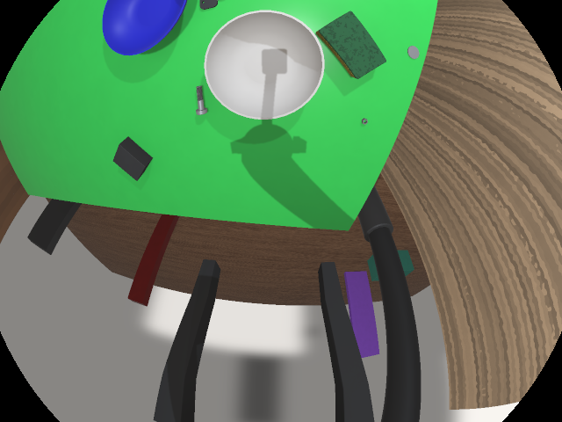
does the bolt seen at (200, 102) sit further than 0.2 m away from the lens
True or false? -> true
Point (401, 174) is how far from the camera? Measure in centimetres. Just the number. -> 61.2
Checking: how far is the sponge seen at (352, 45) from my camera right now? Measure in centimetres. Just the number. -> 17.0
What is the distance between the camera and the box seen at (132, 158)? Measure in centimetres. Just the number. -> 29.4
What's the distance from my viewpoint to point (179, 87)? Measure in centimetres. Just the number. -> 23.6
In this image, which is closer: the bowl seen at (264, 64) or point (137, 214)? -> bowl seen at (264, 64)
